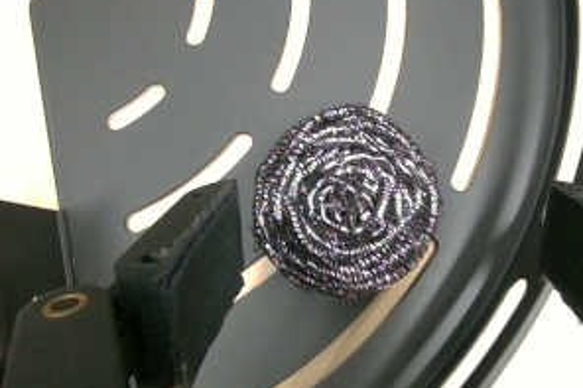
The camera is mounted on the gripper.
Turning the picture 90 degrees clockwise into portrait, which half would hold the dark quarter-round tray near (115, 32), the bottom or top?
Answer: top
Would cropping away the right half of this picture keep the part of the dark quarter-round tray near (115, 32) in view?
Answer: yes
